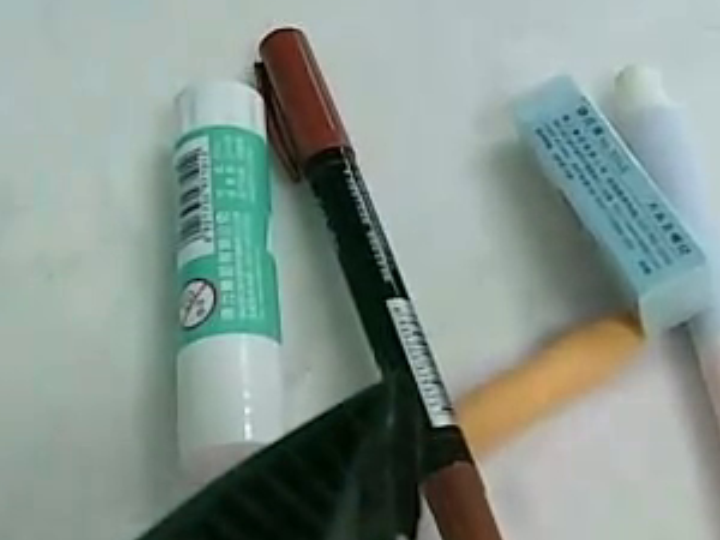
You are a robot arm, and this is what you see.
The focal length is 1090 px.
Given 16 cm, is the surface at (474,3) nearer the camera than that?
Nope
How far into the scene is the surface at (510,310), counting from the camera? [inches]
Close to 8.3 in.
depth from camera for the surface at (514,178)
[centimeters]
It's about 22.4 cm away.
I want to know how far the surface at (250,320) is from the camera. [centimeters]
Depth: 19.5 cm.
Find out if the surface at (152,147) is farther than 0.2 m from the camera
Yep
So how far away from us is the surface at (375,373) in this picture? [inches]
Around 8.1 in.
